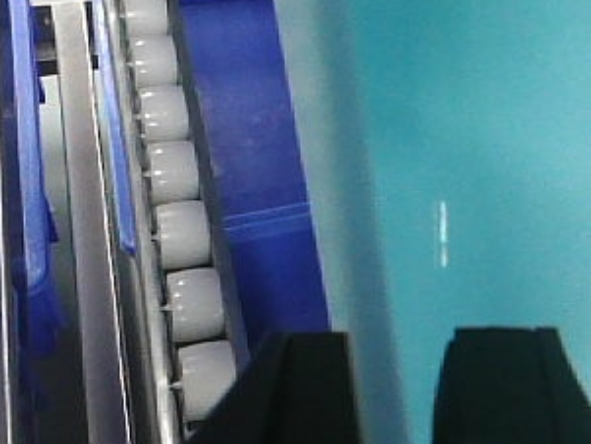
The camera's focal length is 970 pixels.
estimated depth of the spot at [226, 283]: 0.445 metres
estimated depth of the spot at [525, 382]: 0.101 metres
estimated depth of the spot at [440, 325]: 0.215 metres
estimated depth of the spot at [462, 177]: 0.214 metres
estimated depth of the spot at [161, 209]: 0.457 metres
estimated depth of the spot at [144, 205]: 0.462 metres
